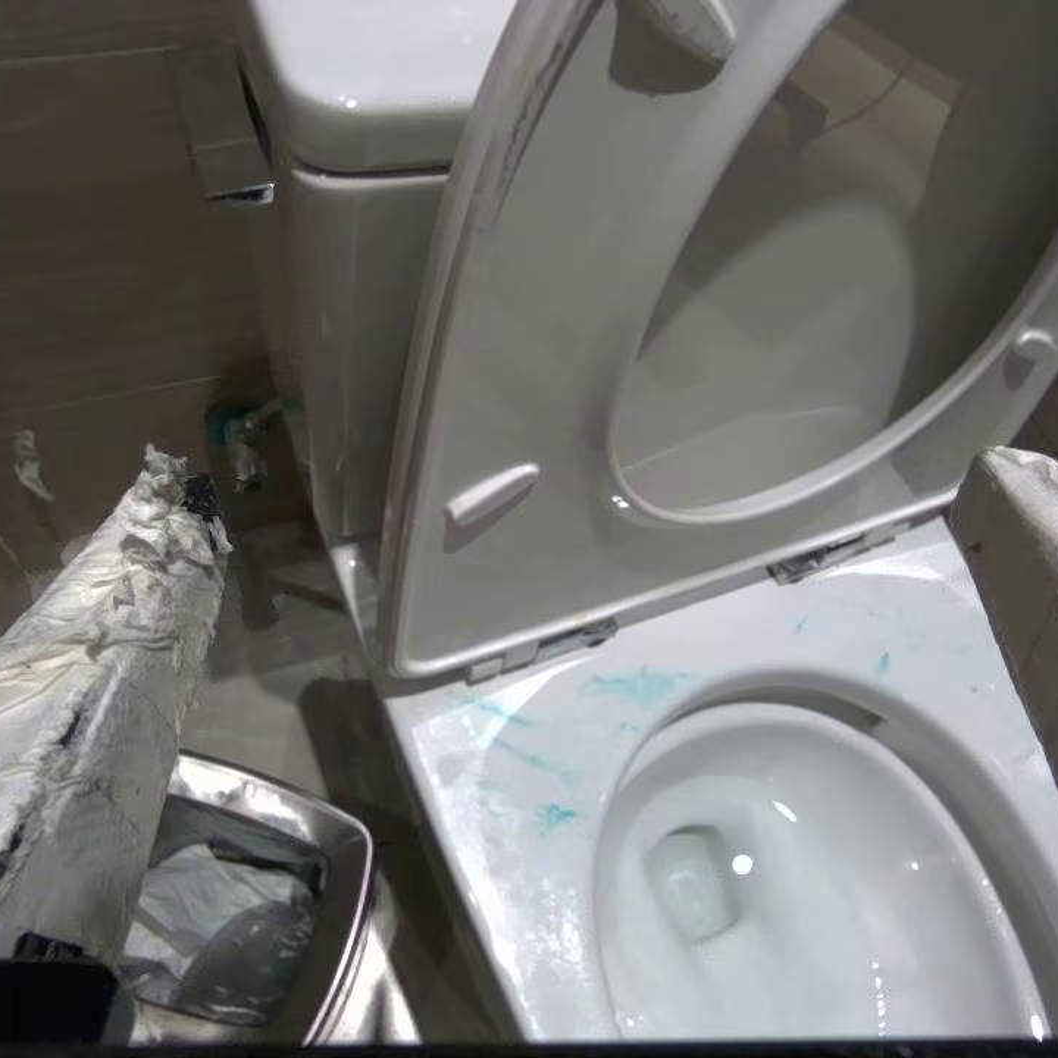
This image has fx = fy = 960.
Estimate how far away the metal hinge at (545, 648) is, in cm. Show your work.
Real size ≈ 10.0 cm
Endpoints: (467, 673), (617, 627)
Size in the image = √((617 − 467)² + (673 − 627)²) = 157 px
Depth = focal length × real size ÷ size in the image = 960 × 10.0 ÷ 157 = 61.1 cm
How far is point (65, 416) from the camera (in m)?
0.827
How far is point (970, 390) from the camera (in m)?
0.544
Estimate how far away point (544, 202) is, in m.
0.319
